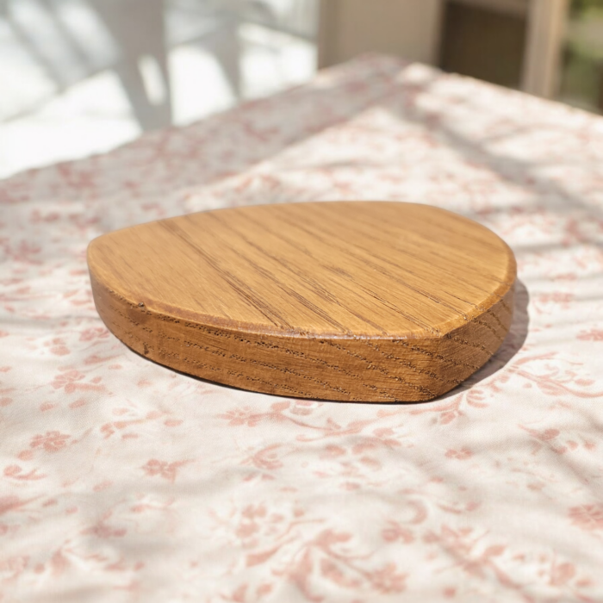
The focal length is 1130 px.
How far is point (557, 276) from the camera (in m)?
0.37
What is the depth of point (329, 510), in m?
0.26
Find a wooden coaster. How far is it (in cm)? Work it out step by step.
Location: (312, 298)
Endpoints: (95, 288), (512, 305)
Span in pixels = sqrt((512 - 95)**2 + (305 - 288)**2) = 417 px
Real span ~ 11.3 cm
Distance = focal length * real span / span in pixels = 1130 * 11.3 / 417 = 30.6 cm
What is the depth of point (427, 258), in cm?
32.9
